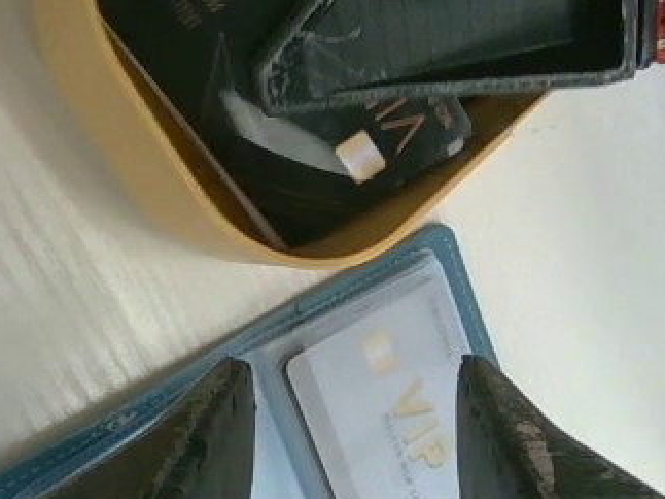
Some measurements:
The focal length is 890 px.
<question>If I'm looking through this camera, how far away is the spot at pixel 159,38? Measure in mm.</question>
<answer>I'd estimate 200mm.</answer>
<question>The spot at pixel 624,192 is it farther from camera than the spot at pixel 52,376?</question>
<answer>Yes.</answer>
<question>Quick one: depth of the spot at pixel 85,359? Measure in mm.</question>
<answer>The depth is 207mm.</answer>
